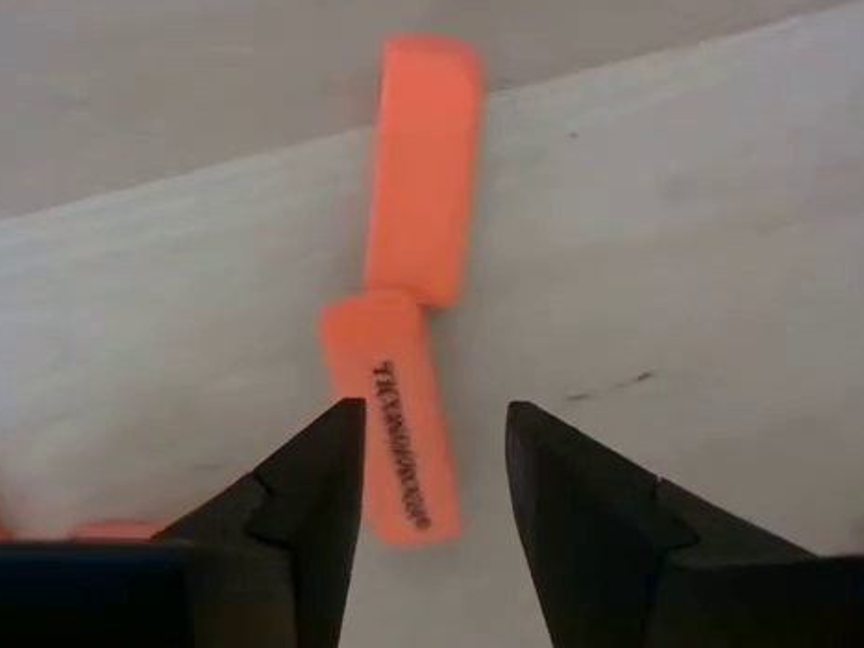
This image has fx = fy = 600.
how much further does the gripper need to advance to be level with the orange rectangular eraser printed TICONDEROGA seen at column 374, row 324 2.0 cm
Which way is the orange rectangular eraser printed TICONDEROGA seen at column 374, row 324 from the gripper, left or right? left
